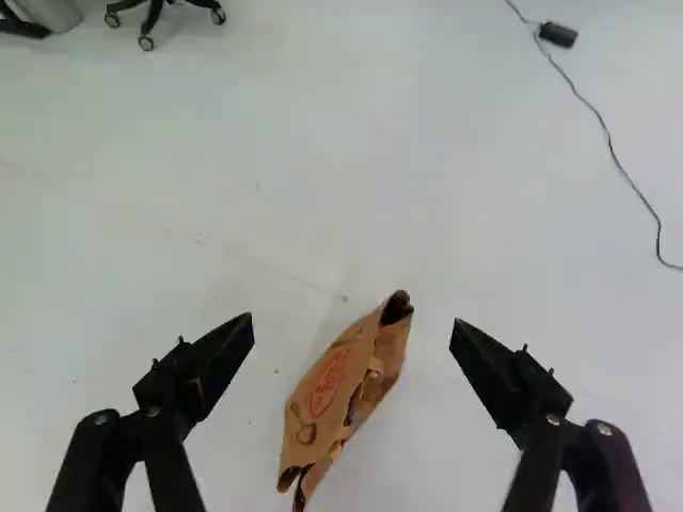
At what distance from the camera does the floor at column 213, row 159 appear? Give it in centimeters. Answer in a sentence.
Looking through the camera, the floor at column 213, row 159 is about 103.6 centimeters away.

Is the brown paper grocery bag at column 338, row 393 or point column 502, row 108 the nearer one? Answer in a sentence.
Looking at the brown paper grocery bag at column 338, row 393 and point column 502, row 108, what sits nearer the lens is the brown paper grocery bag at column 338, row 393.

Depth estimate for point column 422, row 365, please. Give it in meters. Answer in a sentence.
Point column 422, row 365 has a depth from the camera of 0.758 meters.

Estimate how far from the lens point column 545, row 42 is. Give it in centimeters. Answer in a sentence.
Along the camera's viewing axis, point column 545, row 42 is 132.2 centimeters out.

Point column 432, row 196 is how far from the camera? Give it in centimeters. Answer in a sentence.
Point column 432, row 196 lies at roughly 97.2 centimeters from the camera.

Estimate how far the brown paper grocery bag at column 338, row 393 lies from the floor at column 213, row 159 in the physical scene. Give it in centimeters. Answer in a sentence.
The distance from the floor at column 213, row 159 to the brown paper grocery bag at column 338, row 393 is 103.5 centimeters.

